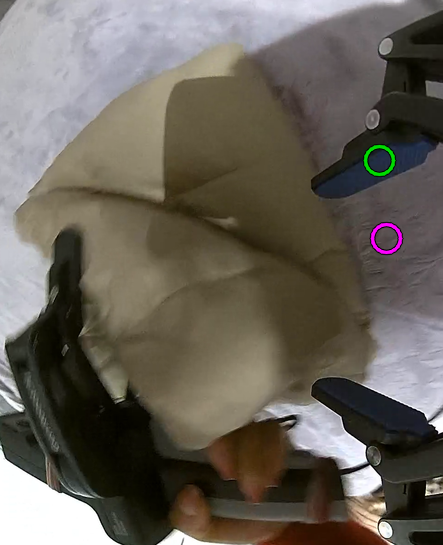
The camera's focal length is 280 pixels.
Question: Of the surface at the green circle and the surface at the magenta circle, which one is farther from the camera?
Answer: The surface at the magenta circle

